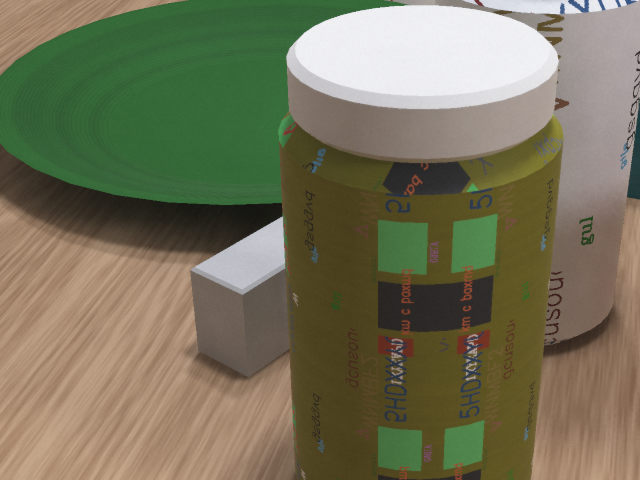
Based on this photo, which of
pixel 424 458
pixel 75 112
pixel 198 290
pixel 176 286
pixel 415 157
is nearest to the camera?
pixel 415 157

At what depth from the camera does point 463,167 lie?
22.8 cm

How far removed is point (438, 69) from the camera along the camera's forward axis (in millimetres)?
232

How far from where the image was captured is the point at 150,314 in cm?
38.1

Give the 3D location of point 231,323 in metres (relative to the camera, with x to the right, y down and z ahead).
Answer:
(-0.027, 0.026, 0.341)

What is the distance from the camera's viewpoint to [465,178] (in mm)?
227

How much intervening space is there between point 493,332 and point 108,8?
48.0 cm

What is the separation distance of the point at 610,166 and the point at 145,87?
0.940 feet

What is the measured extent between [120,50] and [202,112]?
0.250 ft

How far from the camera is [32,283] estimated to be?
15.76 inches

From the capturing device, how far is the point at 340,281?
244mm

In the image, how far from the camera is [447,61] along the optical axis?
235 mm

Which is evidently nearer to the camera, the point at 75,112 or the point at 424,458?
the point at 424,458

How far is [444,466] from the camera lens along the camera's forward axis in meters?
0.264

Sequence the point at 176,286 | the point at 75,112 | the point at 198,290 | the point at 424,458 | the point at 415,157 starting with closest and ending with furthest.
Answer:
the point at 415,157, the point at 424,458, the point at 198,290, the point at 176,286, the point at 75,112

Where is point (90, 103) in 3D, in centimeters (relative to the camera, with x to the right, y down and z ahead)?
(-10.9, -6.5, 52.2)

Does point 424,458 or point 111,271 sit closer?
point 424,458

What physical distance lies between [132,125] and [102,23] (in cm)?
9.6

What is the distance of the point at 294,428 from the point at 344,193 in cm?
8.5

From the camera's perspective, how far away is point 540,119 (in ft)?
0.766

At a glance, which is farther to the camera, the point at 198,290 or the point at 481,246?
the point at 198,290

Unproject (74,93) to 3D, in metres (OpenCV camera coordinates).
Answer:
(-0.117, -0.070, 0.525)

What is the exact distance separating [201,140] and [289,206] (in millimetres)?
249
